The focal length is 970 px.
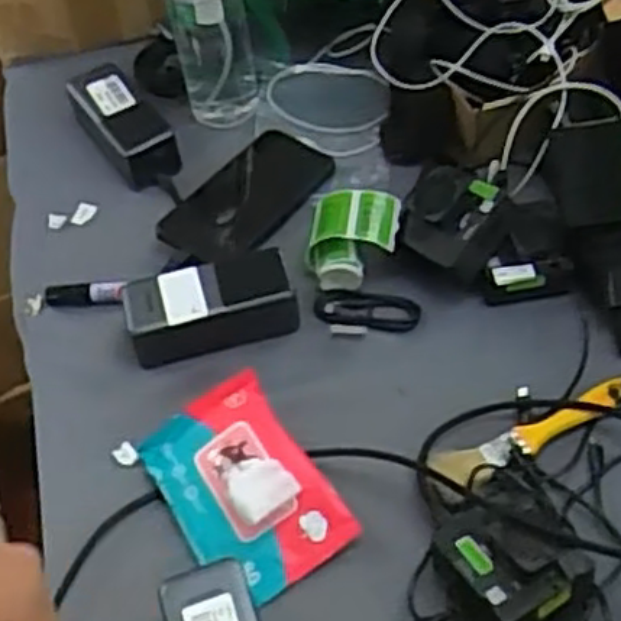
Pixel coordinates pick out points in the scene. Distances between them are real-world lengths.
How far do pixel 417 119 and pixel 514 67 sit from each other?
10.0 centimetres

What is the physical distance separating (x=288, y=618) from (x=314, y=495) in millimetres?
79

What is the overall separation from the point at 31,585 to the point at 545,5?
0.752 meters

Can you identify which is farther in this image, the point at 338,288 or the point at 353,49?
the point at 353,49

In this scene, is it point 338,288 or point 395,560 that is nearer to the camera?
point 395,560

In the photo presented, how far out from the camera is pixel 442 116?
0.848m

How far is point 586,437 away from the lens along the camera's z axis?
68.9cm

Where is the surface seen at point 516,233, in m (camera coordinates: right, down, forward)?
(0.163, -0.061, 0.762)

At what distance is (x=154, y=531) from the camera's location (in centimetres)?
67.6

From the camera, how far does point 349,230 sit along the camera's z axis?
76.3 centimetres

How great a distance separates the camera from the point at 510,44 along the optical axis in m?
0.814

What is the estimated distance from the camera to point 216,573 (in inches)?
23.89

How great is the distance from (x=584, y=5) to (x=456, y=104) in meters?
0.155

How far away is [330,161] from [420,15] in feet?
0.517

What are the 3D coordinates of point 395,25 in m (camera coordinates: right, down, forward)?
(0.079, -0.265, 0.881)

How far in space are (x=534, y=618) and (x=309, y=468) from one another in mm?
176

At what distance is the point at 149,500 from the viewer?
68.7cm

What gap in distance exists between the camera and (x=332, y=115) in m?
0.907

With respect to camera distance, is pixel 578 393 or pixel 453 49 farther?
pixel 453 49

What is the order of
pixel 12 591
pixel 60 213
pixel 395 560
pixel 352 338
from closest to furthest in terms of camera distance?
pixel 12 591
pixel 395 560
pixel 352 338
pixel 60 213

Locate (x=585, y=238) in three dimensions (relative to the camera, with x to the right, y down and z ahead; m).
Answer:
(0.210, -0.055, 0.732)

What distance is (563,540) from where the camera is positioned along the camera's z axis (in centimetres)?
59.1

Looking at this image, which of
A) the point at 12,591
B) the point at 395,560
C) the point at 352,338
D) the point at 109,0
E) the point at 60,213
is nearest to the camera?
the point at 12,591
